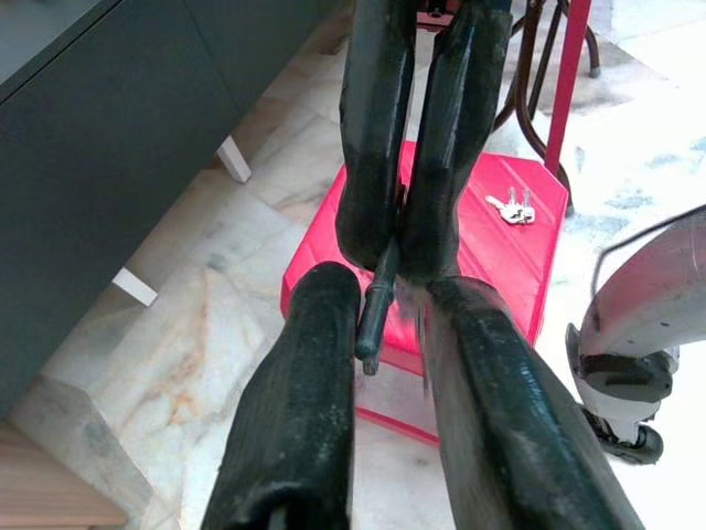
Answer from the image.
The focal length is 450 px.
[request] Length of the straight line joining the red stool @ (485, 239) and the keys @ (512, 207), in mm? Digits only.
[reply] 50
[request] How much is the distance from the spot at pixel (414, 446) to the spot at pixel (377, 145), in mm? Digits only.
[reply] 766
[request] Does the spot at pixel (65, 490) lie farther from the camera than the keys @ (512, 207)? Write 1 for yes and 0 for no.
[reply] 1
[request] In terms of distance from the camera, does the spot at pixel (377, 145) exceed the red stool @ (485, 239)? Write 1 for yes and 0 for no.
[reply] 0
[request] Estimate the camera's range to the spot at pixel (293, 138). Answer in mm. Digits only.
[reply] 1224
